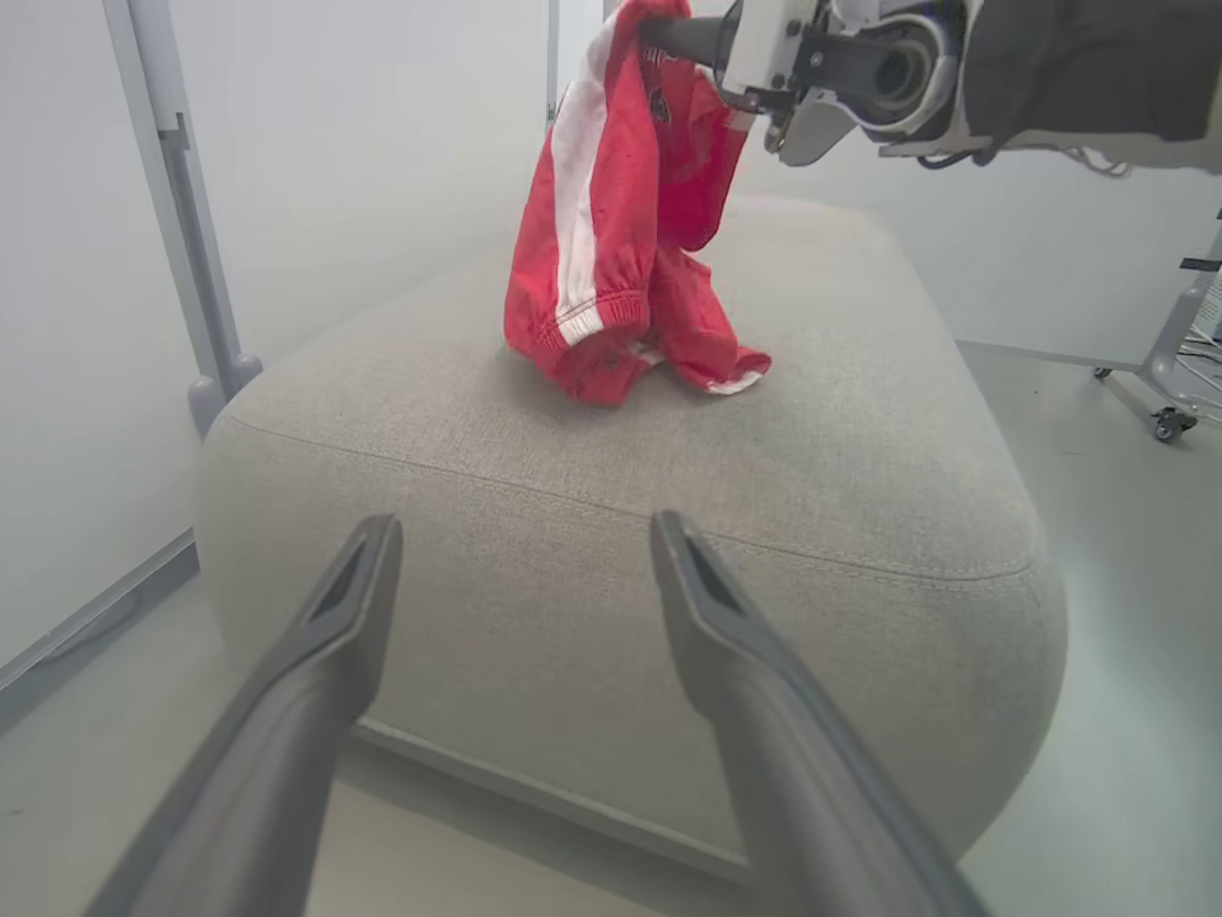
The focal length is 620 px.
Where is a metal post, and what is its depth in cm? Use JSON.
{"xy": [167, 190], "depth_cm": 62.4}
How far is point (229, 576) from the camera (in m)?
0.452
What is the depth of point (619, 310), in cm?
29.9
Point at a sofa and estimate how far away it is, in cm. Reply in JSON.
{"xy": [867, 422], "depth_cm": 36.8}
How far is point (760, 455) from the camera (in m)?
0.345
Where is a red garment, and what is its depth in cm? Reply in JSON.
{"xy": [612, 254], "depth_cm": 29.3}
